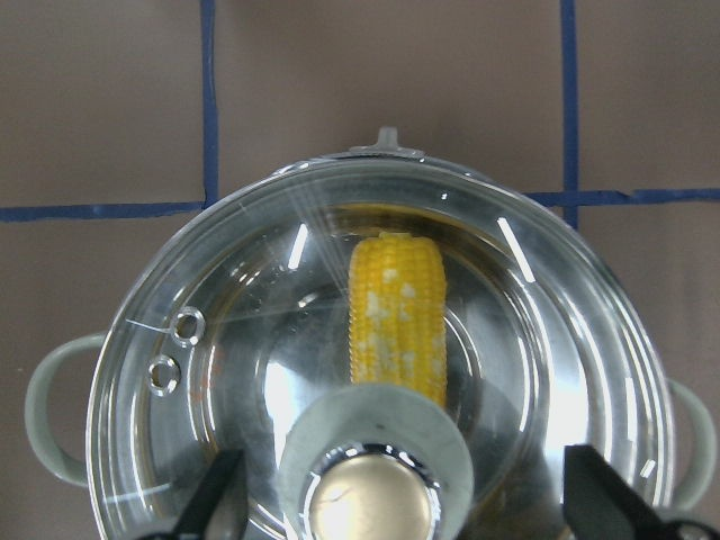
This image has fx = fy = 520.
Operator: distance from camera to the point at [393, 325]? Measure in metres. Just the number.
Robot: 0.252
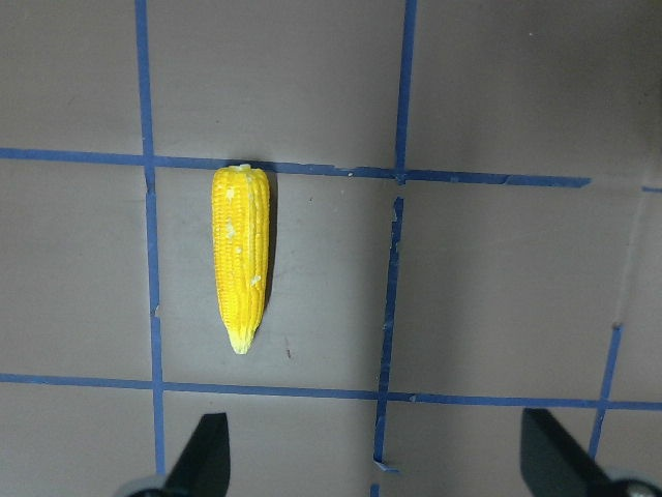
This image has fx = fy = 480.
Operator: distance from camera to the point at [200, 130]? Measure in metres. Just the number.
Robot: 0.410
